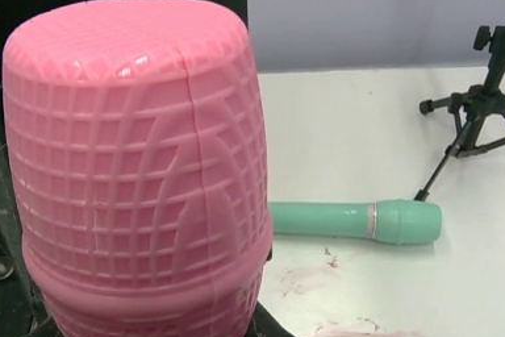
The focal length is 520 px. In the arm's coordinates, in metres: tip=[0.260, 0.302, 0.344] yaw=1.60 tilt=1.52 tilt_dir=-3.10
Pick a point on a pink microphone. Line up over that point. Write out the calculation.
Pink microphone: pixel (134, 121)
Spot straight below the gripper: (165, 298)
Offset right in the image ≈ 0.009 m (measured in the arm's xy plane; from this camera angle, the point appears left of the landing spot)
Offset up in the image ≈ -0.020 m (measured in the arm's xy plane; from this camera angle, the point appears above the landing spot)
Image right, in the arm's axes = (cos(yaw), sin(yaw)) = (cos(1.60), sin(1.60)) = (-0.029, 1.000)
Image up, in the arm's axes = (-sin(yaw), cos(yaw)) = (-1.000, -0.029)
Move = offset right × image right + offset up × image up = 0.009 × (-0.029, 1.000) + (-0.020) × (-1.000, -0.029) = (0.020, 0.010) m
Target = tip + move = (0.260, 0.302) + (0.020, 0.010) = (0.280, 0.312) m
Distance to move = √(0.020² + 0.010²) = 0.022 m
Already lined up (within 0.02 m)? 0.022 ≥ 0.02, so no
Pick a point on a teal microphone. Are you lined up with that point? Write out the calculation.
Teal microphone: pixel (397, 221)
Spot straight below the gripper: (165, 298)
Offset right in the image ≈ 0.181 m
Offset up in the image ≈ 0.237 m
Image right, in the arm's axes = (cos(yaw), sin(yaw)) = (cos(1.60), sin(1.60)) = (-0.029, 1.000)
Image up, in the arm's axes = (-sin(yaw), cos(yaw)) = (-1.000, -0.029)
Move = offset right × image right + offset up × image up = 0.181 × (-0.029, 1.000) + 0.237 × (-1.000, -0.029) = (-0.242, 0.174) m
Target = tip + move = (0.260, 0.302) + (-0.242, 0.174) = (0.018, 0.476) m
Distance to move = √((-0.242)² + 0.174²) = 0.298 m
Lined up (within 0.02 m)? 0.298 ≥ 0.02, so no
